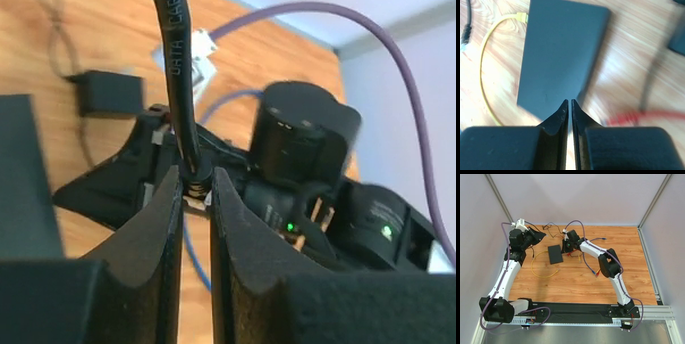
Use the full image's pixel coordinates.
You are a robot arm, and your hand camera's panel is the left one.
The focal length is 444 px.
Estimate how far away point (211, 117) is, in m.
0.623
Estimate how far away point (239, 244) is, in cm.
7.9
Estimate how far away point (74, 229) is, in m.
0.433
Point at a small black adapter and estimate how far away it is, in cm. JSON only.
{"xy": [108, 91], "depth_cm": 46.8}
